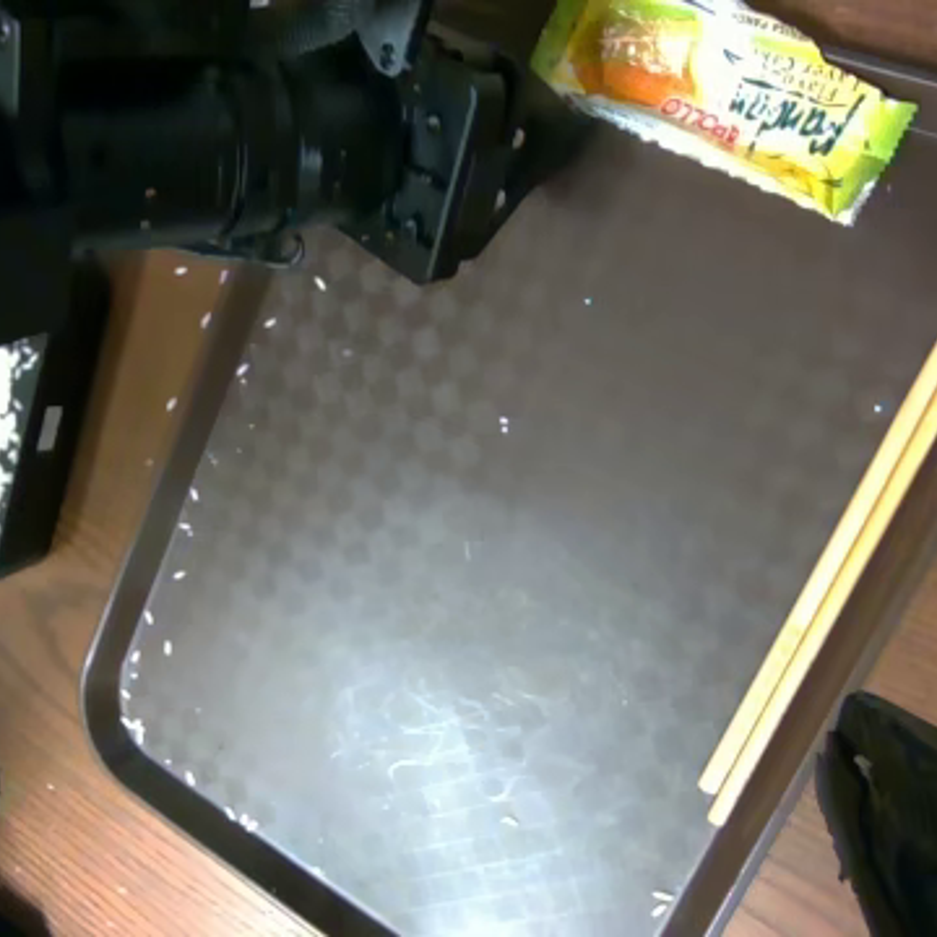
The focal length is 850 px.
1. What two moves in the plane perpendicular to the gripper's axis would put the TCP in line with the green-yellow snack wrapper at 704,76, in m? Leave out the unit. Positive means right and down.
0.113, -0.073
2. Along the direction of approach, how far does the stick at 935,365 lie ahead of the tips, in m? Leave out the unit.
0.213
3. how far till the fingertips are even with the green-yellow snack wrapper at 704,76
(in m) Leave out the unit.
0.271
4. In which direction and by how much should the end effector translate sideways to align with the stick at 935,365, in m? Leave out the unit. Use signs: + is right.
0.190
